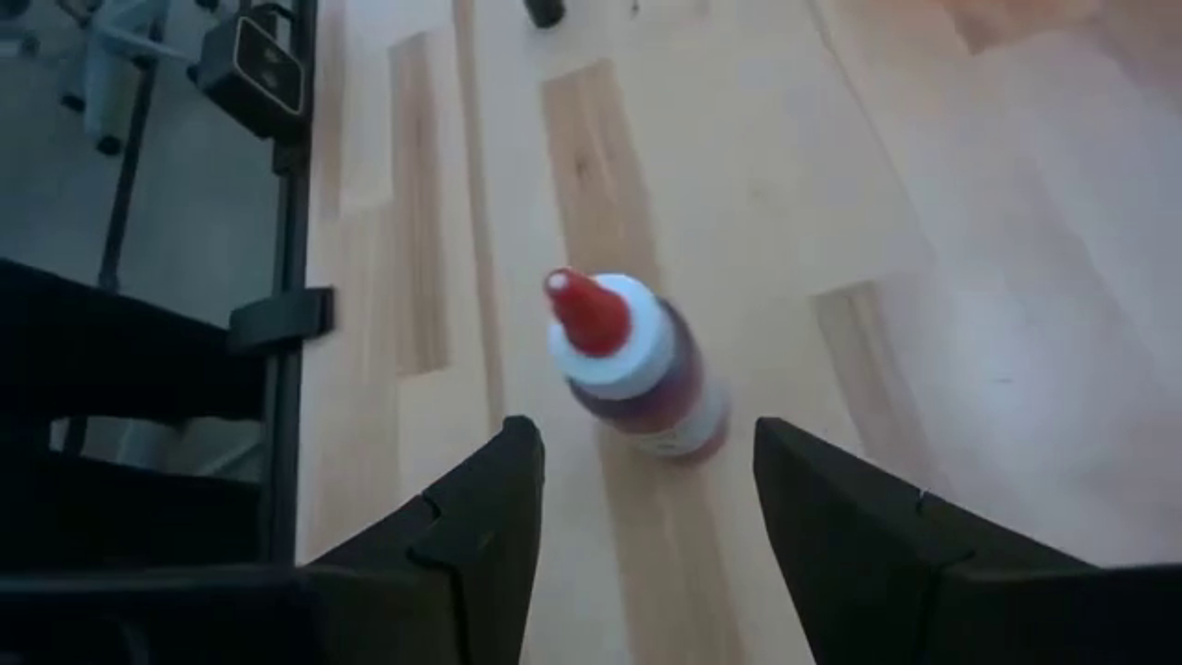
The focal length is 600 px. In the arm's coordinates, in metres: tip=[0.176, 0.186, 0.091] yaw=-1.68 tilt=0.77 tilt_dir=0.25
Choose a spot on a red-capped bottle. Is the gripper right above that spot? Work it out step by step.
Red-capped bottle: at (632, 366)
Going straight down, the gripper lands at: (722, 493)
Error right in the image ≈ -0.009 m
Error up in the image ≈ 0.021 m
Image right, in the arm's axes = (cos(yaw), sin(yaw)) = (cos(-1.68), sin(-1.68)) = (-0.109, -0.994)
Image up, in the arm's axes = (-sin(yaw), cos(yaw)) = (0.994, -0.109)
Move = error right · image right + error up · image up = -0.009 · (-0.109, -0.994) + 0.021 · (0.994, -0.109) = (0.022, 0.007) m
Goal = tip + move = (0.176, 0.186) + (0.022, 0.007) = (0.198, 0.193) m
Distance to move = √(0.022² + 0.007²) = 0.023 m
Lined up (within 0.02 m)? 0.023 ≥ 0.02, so no
